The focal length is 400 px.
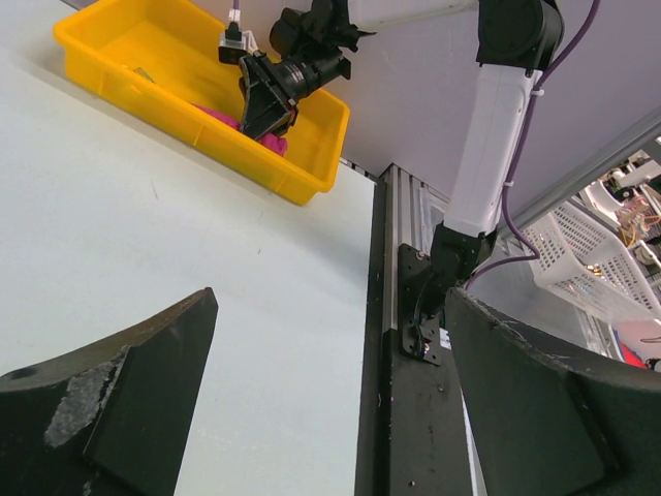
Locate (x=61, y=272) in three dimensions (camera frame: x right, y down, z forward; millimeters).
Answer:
(-253, 20, 370)

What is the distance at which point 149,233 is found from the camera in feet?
1.445

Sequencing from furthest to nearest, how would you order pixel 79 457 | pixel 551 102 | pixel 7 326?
pixel 551 102 → pixel 7 326 → pixel 79 457

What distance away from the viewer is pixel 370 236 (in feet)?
2.128

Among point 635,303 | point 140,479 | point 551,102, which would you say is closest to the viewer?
point 140,479

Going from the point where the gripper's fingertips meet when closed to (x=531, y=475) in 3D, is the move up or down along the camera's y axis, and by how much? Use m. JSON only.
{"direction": "down", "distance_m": 0.031}

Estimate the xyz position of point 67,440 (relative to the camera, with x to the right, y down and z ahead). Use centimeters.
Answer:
(-4.5, 3.2, 6.7)

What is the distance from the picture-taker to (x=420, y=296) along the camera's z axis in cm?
53.2

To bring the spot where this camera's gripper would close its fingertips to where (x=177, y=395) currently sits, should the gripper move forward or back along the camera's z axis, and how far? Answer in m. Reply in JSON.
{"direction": "back", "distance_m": 0.037}

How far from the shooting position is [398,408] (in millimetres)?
479

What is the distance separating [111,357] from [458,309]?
4.06 inches

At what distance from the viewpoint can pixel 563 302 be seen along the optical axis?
883 mm

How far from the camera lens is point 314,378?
448mm

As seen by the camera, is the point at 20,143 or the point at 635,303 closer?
the point at 20,143

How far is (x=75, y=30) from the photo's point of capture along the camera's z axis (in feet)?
1.582

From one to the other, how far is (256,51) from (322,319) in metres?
0.384

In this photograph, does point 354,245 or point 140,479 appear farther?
point 354,245

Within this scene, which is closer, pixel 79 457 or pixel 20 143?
pixel 79 457

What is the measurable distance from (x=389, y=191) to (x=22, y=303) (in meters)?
0.585

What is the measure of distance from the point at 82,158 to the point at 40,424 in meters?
0.471

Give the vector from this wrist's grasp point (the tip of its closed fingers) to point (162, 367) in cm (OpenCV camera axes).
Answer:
(-4.2, 1.2, -4.6)

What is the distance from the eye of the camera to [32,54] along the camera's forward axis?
0.491 metres

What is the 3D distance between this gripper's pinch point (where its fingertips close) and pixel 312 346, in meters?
0.335

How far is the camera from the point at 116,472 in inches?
3.23

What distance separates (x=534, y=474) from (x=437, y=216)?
28.66 inches

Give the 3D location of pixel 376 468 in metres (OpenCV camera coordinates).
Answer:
(0.046, 0.235, 0.434)
